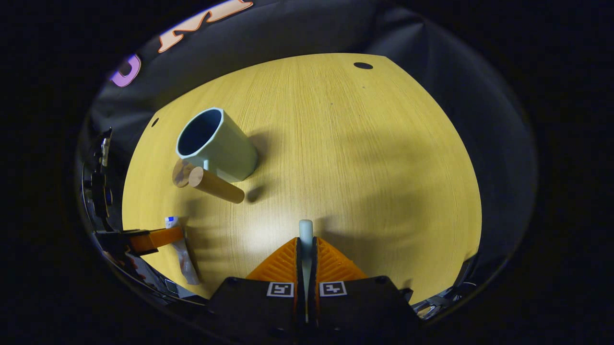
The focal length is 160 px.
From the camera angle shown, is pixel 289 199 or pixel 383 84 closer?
pixel 289 199

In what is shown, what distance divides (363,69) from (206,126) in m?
0.40

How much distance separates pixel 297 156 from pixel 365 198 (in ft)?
0.38

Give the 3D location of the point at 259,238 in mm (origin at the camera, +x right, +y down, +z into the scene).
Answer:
(-64, 94, 186)

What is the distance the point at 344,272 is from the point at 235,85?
0.49 meters

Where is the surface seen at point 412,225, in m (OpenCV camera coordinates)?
(0.143, 0.075, 0.162)

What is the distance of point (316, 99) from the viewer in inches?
10.24

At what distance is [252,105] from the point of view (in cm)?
27.7

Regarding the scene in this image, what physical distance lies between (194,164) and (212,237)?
13.5 cm

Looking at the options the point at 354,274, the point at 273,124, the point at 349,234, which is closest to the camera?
the point at 354,274

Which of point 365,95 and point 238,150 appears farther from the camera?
point 365,95

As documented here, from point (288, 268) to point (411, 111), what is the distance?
34.1 cm

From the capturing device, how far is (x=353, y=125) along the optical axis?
22.9 centimetres

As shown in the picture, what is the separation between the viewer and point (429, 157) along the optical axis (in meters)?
0.19

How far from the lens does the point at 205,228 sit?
19.7 centimetres

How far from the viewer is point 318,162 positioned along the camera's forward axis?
214mm

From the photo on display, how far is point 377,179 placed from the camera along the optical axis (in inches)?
7.61

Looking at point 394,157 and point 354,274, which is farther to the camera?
point 394,157

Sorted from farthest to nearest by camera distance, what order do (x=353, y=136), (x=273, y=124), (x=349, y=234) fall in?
(x=273, y=124) → (x=353, y=136) → (x=349, y=234)

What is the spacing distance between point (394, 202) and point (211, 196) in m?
0.28

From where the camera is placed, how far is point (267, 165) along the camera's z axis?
0.730 ft

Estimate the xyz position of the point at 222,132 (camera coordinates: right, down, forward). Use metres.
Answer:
(-0.088, -0.053, 0.137)

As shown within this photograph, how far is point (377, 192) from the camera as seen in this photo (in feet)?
0.61
